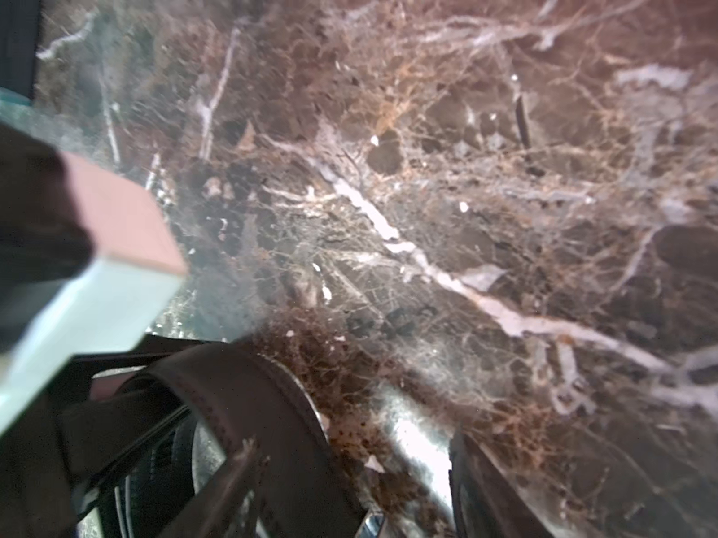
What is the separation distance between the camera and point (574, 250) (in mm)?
95

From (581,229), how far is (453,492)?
86mm

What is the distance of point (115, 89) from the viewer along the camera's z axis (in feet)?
0.790

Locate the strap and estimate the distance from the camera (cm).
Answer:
[270, 410], 11.3 cm

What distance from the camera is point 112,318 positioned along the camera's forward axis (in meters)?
0.060

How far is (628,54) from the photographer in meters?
0.091

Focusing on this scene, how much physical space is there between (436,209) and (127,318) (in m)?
0.100

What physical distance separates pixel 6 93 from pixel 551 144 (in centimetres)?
50.7

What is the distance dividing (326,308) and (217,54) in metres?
0.158

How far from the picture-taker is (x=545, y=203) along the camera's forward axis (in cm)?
9.9

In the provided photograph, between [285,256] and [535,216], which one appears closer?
[535,216]

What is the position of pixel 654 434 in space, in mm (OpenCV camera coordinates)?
(82, 43, 85)

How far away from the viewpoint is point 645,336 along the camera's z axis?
0.087m

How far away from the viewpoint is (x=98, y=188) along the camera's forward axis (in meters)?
0.062

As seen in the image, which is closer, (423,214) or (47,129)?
(423,214)

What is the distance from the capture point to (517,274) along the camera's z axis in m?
0.102

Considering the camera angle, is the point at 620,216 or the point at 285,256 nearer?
the point at 620,216

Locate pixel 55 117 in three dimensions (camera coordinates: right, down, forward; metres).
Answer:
(-0.302, -0.141, 0.297)
